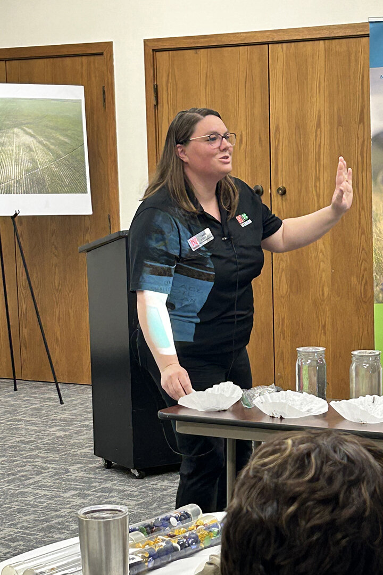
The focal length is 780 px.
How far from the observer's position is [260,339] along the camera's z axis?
5.07 metres

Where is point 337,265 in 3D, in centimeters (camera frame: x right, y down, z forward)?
(92, -14, 490)

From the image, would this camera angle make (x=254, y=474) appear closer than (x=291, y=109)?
Yes

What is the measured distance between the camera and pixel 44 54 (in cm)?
539

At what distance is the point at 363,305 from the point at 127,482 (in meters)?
2.17

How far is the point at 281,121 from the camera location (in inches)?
194

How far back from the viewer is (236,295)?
2.28 meters

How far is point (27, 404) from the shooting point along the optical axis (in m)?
4.90

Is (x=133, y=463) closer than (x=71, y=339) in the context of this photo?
Yes

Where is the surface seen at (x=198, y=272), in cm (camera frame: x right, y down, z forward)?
(2, -4, 222)

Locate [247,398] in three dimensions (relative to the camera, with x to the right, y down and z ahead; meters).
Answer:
(0.14, 0.28, 1.97)

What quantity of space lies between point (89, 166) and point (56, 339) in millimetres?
1250

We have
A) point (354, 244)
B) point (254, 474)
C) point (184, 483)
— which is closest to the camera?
point (254, 474)

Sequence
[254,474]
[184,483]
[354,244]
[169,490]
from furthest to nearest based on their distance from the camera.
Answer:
[354,244]
[169,490]
[184,483]
[254,474]

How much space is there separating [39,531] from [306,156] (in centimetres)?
300

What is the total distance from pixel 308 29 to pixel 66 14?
1687mm

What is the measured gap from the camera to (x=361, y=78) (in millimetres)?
4773

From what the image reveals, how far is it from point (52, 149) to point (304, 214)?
5.55ft

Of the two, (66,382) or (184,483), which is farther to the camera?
(66,382)

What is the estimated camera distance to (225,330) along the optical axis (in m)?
2.27

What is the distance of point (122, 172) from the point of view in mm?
5324

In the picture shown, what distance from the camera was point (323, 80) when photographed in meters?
4.84

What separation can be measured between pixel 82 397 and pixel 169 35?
2448 mm
